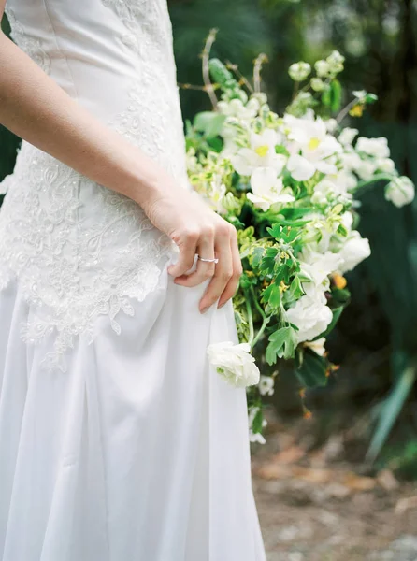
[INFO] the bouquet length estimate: 47 cm.
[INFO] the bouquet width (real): 26 cm.
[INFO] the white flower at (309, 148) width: 7 cm.
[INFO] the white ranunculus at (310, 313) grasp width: 7 cm.
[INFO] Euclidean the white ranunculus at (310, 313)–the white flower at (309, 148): 23 cm.
